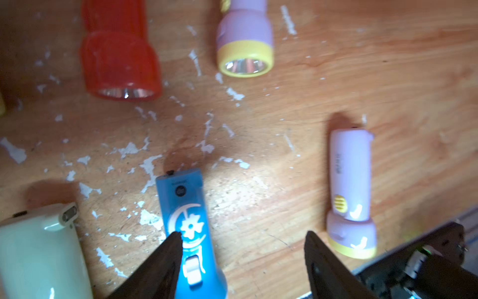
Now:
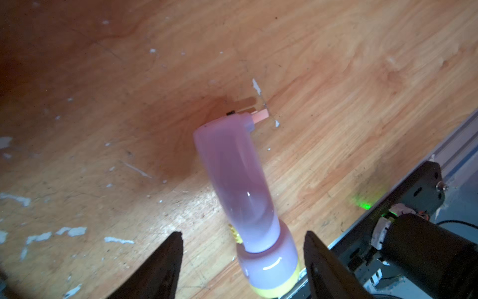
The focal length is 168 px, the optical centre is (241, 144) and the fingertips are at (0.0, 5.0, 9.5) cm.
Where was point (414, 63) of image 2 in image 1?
[456, 142]
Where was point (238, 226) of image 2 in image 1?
[349, 197]
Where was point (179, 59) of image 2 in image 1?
[332, 88]
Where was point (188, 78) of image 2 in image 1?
[332, 100]
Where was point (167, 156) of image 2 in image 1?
[305, 140]
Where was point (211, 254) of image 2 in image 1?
[303, 222]
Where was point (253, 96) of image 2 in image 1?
[361, 123]
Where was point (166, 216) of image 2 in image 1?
[290, 179]
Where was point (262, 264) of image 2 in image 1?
[357, 229]
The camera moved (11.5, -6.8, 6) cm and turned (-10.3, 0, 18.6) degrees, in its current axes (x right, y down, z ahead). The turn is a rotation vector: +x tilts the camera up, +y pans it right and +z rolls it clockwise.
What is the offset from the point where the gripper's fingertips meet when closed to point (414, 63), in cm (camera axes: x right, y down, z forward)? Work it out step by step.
Match in image 1: (456, 142)
Lens distortion: small
Corrected for the turn = (456, 142) rotated by (10.3, 0, -18.6) degrees = (451, 39)
Disparity in x = 451 - 414 = 37 px
Pixels from centre = 451 - 241 = 210 px
Depth = (focal length * move right - pixels from centre * move ahead) / disparity = (168 * 11.5 - 210 * 6) / 37 = (1932 - 1260) / 37 = 672 / 37 = 18.2 cm
Right of the camera ~ 18.9 cm
Down from the camera ~ -8.3 cm
Offset = (right, down, depth) - fingertips = (18.9, -8.3, 18.2) - (0.0, 5.0, 9.5) = (18.9, -13.3, 8.7) cm
Between the fingers? no
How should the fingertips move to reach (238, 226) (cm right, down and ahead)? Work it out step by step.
Match in image 1: (349, 197)
Lens distortion: small
Corrected for the turn = (349, 197) rotated by (10.3, 0, -18.6) degrees = (353, 130)
Disparity in x = 353 - 238 = 115 px
Pixels from centre = 353 - 241 = 112 px
Depth = (focal length * move right - pixels from centre * move ahead) / disparity = (168 * 11.5 - 112 * 6) / 115 = (1932 - 672) / 115 = 1260 / 115 = 11.0 cm
Right of the camera ~ -0.2 cm
Down from the camera ~ 5.0 cm
Offset = (right, down, depth) - fingertips = (-0.2, 5.0, 11.0) - (0.0, 5.0, 9.5) = (-0.2, 0.0, 1.5) cm
Between the fingers? maybe
